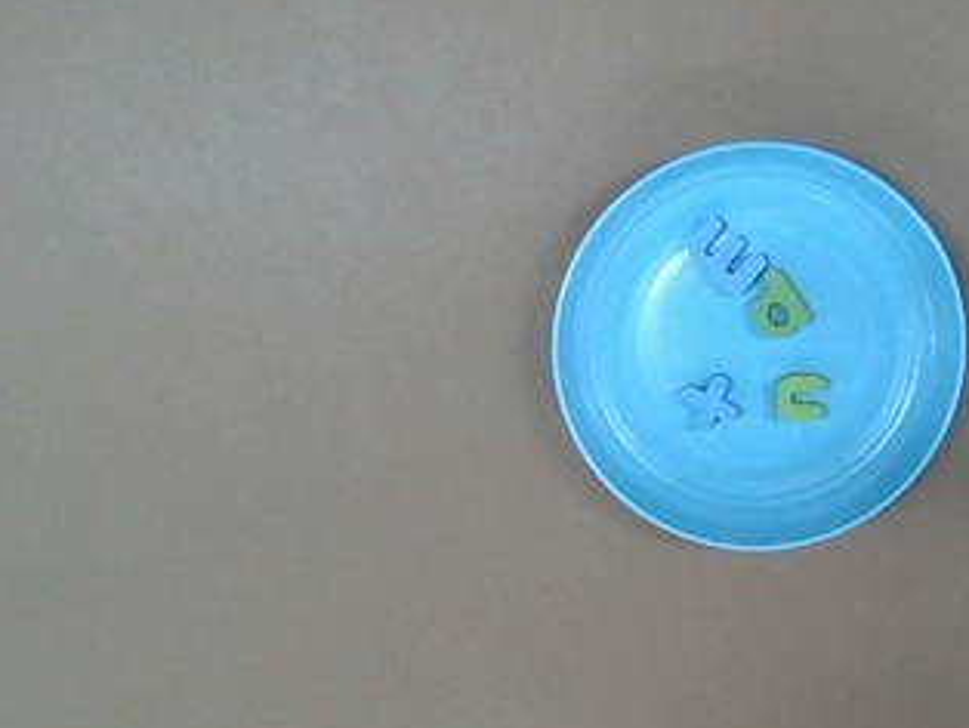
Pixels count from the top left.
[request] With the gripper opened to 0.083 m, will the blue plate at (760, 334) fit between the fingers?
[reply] no
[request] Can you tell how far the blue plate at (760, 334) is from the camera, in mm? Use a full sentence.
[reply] The blue plate at (760, 334) lies at roughly 598 mm from the camera.
